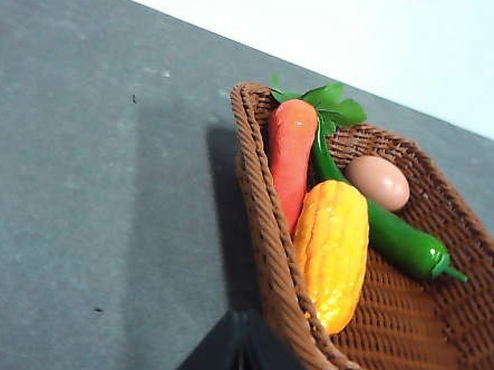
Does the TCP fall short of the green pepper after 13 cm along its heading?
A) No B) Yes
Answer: B)
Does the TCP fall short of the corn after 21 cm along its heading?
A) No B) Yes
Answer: A)
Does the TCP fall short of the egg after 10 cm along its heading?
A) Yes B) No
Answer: A)
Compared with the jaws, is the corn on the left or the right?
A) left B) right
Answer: B)
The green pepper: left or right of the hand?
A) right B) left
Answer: A)
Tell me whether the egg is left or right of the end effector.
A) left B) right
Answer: B)
